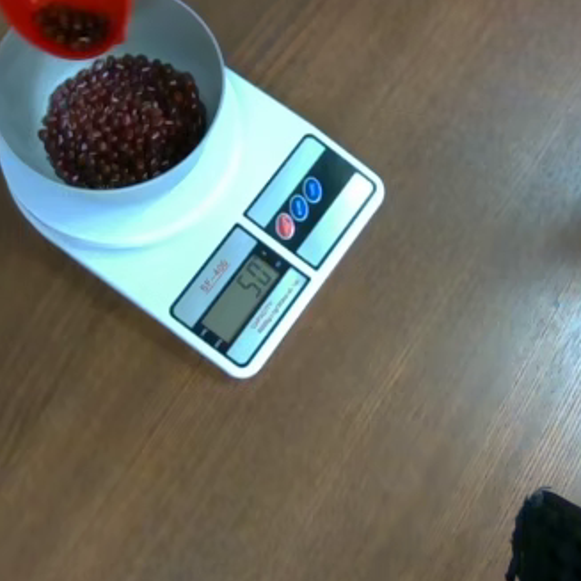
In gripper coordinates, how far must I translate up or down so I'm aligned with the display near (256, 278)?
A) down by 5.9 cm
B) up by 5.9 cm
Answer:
A
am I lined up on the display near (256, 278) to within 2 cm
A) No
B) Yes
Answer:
A
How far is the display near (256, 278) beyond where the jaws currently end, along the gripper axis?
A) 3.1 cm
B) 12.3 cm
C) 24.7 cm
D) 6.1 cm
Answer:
C
